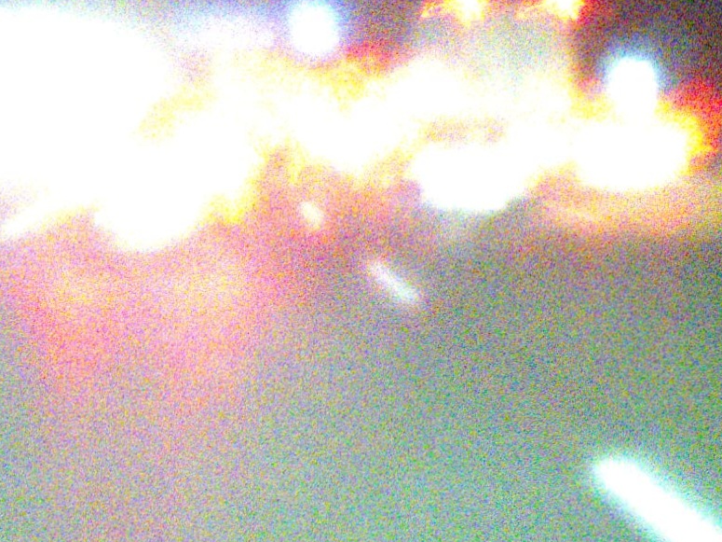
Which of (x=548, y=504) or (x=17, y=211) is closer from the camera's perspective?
(x=548, y=504)

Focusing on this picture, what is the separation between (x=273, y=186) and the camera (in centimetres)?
2912

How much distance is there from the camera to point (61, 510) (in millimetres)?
12319

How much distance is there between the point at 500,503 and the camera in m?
12.6

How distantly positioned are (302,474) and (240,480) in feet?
1.17

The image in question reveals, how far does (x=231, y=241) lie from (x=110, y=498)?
54.2 feet

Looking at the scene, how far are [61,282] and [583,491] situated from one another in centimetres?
1619

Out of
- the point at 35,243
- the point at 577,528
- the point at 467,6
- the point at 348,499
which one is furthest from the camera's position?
the point at 467,6

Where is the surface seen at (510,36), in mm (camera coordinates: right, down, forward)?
(3447, -5323, 73322)

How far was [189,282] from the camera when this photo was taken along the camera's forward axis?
95.5 ft

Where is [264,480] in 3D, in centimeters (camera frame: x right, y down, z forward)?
(-40, 85, 1315)

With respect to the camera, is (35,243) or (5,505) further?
(35,243)

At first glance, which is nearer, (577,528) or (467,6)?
(577,528)

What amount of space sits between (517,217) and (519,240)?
0.28 m

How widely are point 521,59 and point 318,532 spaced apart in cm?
6186

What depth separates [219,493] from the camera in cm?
1288

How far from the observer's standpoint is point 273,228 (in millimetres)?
29159

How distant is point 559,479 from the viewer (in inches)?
525

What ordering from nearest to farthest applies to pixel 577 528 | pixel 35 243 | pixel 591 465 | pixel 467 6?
pixel 577 528
pixel 591 465
pixel 35 243
pixel 467 6

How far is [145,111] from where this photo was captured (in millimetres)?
29031

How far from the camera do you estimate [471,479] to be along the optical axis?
44.4 ft

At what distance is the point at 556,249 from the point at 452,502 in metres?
27.5

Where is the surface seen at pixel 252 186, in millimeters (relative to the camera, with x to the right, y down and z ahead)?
(-988, -770, 29078)
